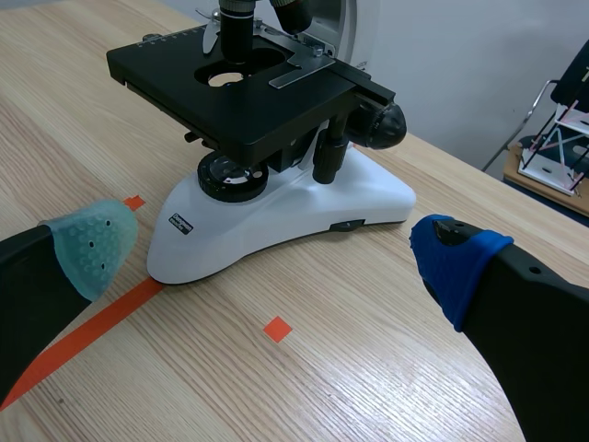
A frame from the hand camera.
Order pixel (347, 77) and pixel (488, 250) by distance to the camera: which is closest? Use a full sentence.
Measured from the camera, the closer of pixel (347, 77) and pixel (488, 250) is pixel (488, 250).
what is distance between pixel (194, 80) and pixel (305, 83)
(Unit: cm) Use a full sentence.
Measured in 3D, the distance from pixel (194, 80) to pixel (305, 83) is 7.6 cm.
Estimate the camera's range to pixel (194, 80). (Unit: cm) Use a full sentence.
Along the camera's viewing axis, pixel (194, 80) is 23.8 cm out.
How far from the camera would you say pixel (479, 308) is, in cm? Use a full sentence.
Judging by eye, pixel (479, 308) is 9.0 cm from the camera.
Need depth of pixel (126, 75) from the camera. (Unit: cm) Use a full sentence.
The camera's distance to pixel (126, 75) comes out to 24.1 cm.
is the camera less than 56 cm away from pixel (305, 83)
Answer yes or no.
yes
Compute the depth of pixel (140, 331) in camera coordinates. (Unit: cm) Use a full sentence.
The picture puts pixel (140, 331) at a depth of 30.8 cm.
